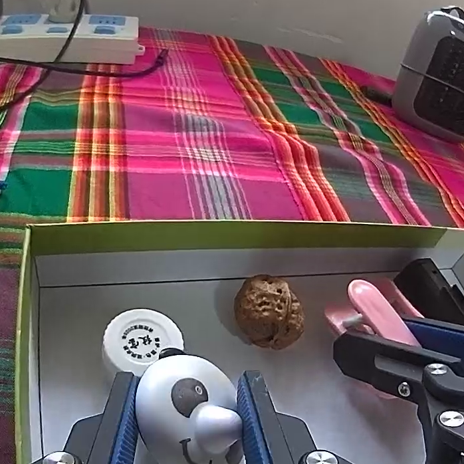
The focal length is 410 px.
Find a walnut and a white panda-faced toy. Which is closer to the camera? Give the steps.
Walnut: pixel (269, 310), depth ~ 14.6 cm
White panda-faced toy: pixel (188, 430), depth ~ 10.5 cm
Comparison: 10.5 < 14.6
Answer: white panda-faced toy
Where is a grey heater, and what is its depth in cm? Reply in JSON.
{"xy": [447, 78], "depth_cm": 31.1}
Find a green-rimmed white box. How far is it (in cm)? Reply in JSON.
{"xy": [254, 231], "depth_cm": 15.8}
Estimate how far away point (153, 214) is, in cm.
19.8
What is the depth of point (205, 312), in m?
0.17
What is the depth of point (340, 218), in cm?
22.7
